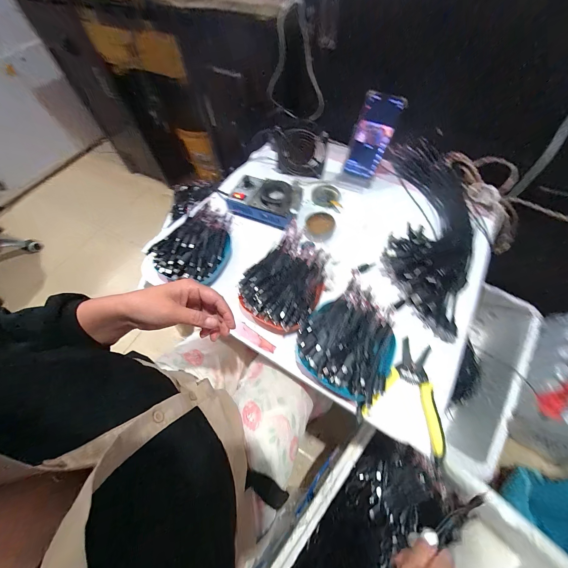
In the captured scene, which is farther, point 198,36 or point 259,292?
point 198,36

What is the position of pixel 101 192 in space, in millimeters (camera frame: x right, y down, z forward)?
(-1096, -552, 1473)

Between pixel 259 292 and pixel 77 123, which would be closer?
pixel 259 292

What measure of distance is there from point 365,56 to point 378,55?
2.40 inches

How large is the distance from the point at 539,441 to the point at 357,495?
1.893ft

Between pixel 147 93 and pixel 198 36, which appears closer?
pixel 198 36

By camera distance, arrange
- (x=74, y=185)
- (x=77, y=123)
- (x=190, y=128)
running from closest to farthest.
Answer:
(x=190, y=128) → (x=77, y=123) → (x=74, y=185)

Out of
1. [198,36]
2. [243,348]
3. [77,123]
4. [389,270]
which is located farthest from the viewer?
[77,123]

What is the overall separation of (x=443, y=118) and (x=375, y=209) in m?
0.242

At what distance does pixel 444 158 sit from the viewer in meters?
0.573

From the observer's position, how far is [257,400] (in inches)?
16.63

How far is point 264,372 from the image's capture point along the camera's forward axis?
44.0 centimetres

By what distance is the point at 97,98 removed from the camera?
108.8cm

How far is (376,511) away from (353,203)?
652 mm

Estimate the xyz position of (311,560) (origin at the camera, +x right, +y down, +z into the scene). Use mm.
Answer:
(59, 595, 528)

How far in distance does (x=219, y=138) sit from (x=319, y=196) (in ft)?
2.398

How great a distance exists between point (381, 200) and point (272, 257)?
32.0 centimetres

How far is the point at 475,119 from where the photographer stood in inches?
20.50

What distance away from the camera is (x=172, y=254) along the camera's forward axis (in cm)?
44.4

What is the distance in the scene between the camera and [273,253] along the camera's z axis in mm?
456

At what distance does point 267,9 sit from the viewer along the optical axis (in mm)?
510

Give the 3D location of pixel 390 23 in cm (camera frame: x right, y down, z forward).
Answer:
(25.1, -61.3, 57.6)

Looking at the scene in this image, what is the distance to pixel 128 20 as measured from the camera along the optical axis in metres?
0.662
